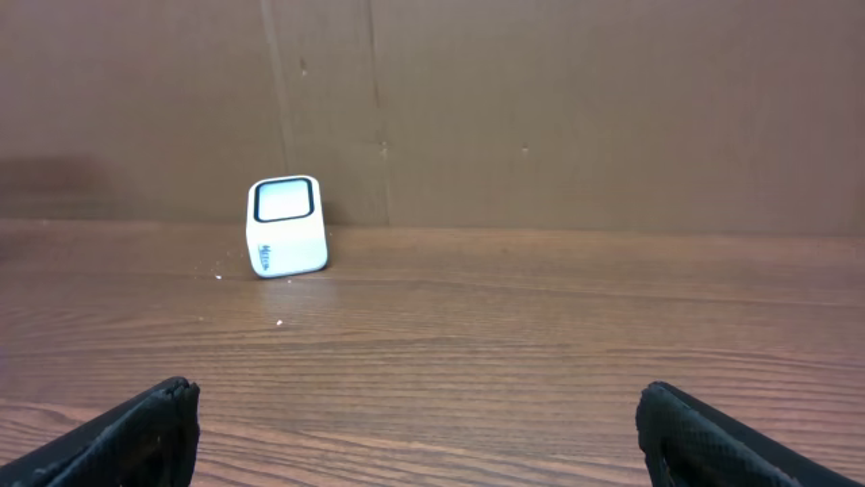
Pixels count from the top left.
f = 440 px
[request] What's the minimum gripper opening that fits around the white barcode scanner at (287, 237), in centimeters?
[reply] 8.6 cm
